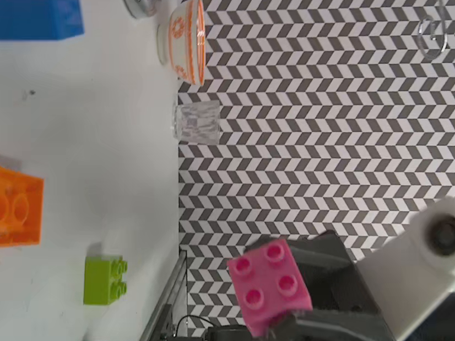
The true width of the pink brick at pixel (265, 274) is 31 millimeters.
